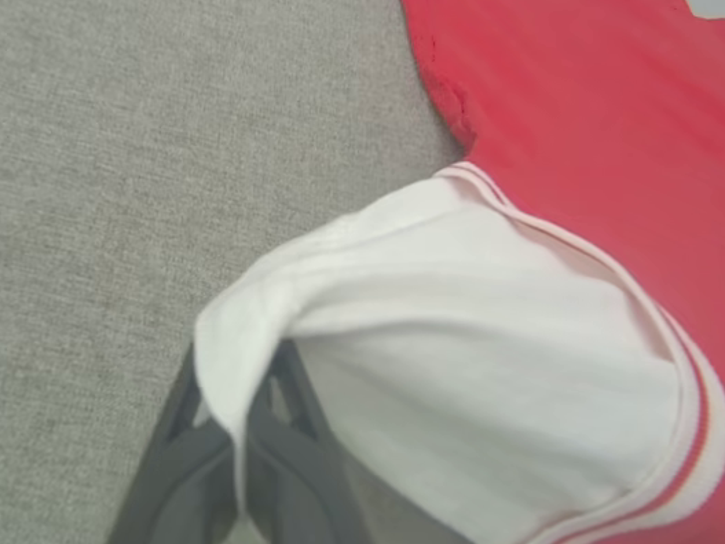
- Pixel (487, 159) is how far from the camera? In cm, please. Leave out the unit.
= 26.3
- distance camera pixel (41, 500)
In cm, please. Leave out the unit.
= 14.8
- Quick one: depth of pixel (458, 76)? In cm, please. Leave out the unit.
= 29.6
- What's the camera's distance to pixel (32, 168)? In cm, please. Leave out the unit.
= 19.4
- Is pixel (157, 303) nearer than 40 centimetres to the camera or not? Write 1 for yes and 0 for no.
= 1
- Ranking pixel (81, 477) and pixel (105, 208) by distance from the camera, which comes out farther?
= pixel (105, 208)
